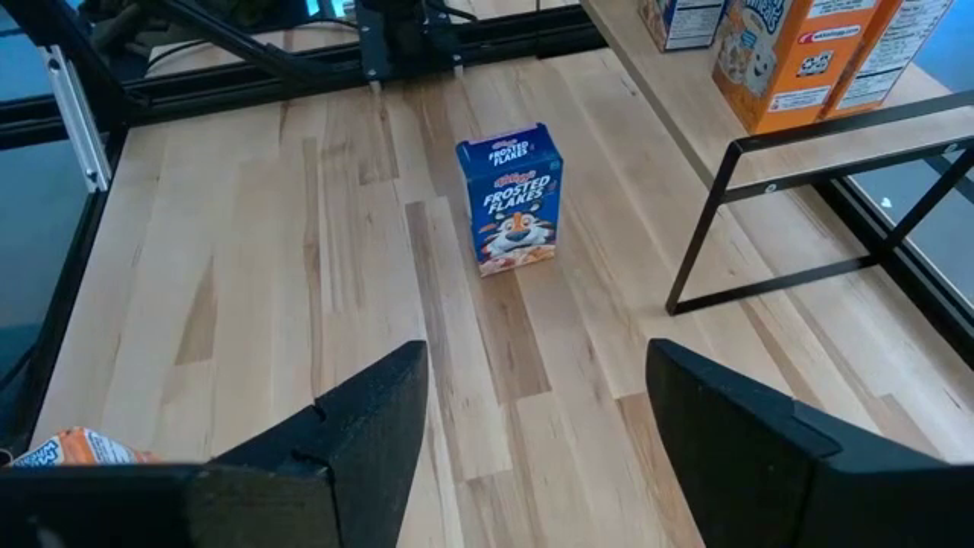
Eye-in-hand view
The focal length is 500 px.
Any idea how wide the blue cereal box at column 509, row 162 is? Measure in millimetres. Digits only.
73
Which one is more in the foreground, the blue cereal box at column 509, row 162 or the orange box at column 789, row 38?
orange box
